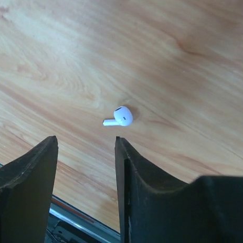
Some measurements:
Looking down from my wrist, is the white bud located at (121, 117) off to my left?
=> No
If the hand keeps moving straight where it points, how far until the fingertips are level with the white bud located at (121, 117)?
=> Close to 4.7 centimeters.
